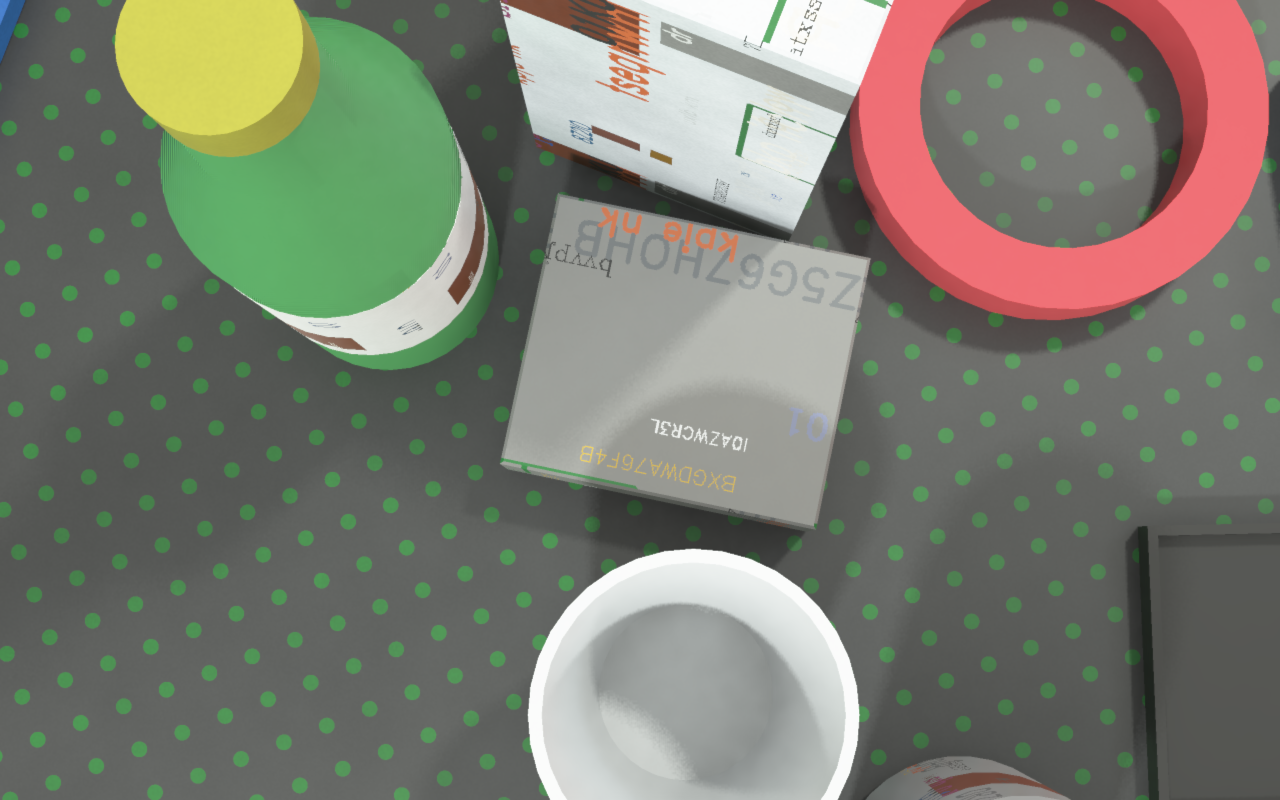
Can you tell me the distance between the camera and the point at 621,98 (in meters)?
0.45

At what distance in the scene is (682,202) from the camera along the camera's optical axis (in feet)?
1.80

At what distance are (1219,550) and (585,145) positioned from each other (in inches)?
7.93

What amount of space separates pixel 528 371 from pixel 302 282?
12.3cm

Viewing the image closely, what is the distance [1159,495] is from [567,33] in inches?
8.96

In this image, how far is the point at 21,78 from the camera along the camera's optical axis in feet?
1.82

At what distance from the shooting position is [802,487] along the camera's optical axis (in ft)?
1.69

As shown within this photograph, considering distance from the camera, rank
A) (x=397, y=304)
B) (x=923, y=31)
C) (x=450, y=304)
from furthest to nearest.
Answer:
(x=923, y=31) → (x=450, y=304) → (x=397, y=304)

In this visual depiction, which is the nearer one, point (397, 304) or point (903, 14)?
point (397, 304)

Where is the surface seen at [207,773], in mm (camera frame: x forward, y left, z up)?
(540, 116, -100)

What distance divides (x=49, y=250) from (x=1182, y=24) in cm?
31.1

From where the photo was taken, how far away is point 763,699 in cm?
53.7

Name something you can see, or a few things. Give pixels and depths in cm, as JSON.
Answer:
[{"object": "cup", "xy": [693, 687], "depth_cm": 53.7}]

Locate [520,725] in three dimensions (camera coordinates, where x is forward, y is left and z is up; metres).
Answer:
(0.541, 0.032, -0.087)

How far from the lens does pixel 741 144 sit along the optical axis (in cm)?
45.2

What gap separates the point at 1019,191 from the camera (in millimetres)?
552

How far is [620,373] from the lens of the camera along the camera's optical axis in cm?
51.7

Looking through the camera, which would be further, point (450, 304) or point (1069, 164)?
point (1069, 164)
